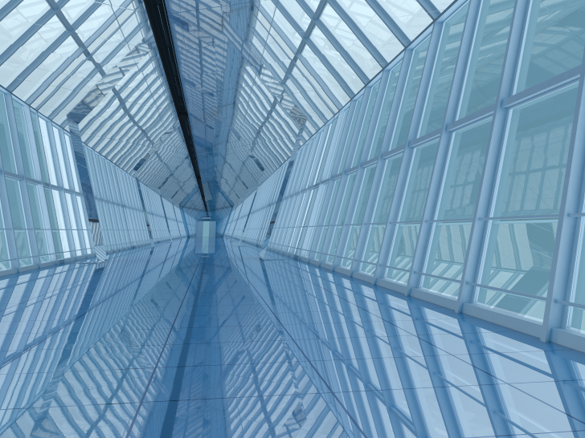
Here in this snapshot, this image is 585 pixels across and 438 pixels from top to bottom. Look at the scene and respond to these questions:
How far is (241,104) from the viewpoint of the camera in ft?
55.9

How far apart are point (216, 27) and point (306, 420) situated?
23.7ft

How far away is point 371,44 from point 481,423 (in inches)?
406

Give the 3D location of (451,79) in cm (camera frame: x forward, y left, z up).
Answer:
(3051, -723, 608)

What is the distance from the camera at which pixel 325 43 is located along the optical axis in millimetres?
12094

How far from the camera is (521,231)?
30197 mm

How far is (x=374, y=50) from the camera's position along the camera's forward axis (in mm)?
13567

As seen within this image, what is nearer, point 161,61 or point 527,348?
point 527,348

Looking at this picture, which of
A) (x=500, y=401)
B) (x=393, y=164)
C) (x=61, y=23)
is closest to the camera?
(x=500, y=401)

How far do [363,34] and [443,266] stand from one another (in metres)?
15.8

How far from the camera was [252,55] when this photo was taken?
11972 mm

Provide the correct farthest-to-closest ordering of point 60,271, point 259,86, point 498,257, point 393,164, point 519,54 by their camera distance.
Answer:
point 498,257 → point 393,164 → point 60,271 → point 259,86 → point 519,54

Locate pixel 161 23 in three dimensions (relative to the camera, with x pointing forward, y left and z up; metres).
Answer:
(9.53, 1.90, 2.71)

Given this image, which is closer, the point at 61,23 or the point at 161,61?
the point at 61,23

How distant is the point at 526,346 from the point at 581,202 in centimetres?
122

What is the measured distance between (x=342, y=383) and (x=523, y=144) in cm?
2930

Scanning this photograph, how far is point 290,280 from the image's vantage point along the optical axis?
12961 mm

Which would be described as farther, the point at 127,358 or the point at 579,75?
the point at 579,75

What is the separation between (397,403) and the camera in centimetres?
389

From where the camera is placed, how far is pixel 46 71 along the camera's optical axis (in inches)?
571

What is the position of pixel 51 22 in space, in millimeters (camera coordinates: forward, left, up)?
(10171, 3676, 2890)

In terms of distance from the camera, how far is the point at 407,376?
14.9 feet

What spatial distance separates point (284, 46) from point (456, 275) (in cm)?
1708
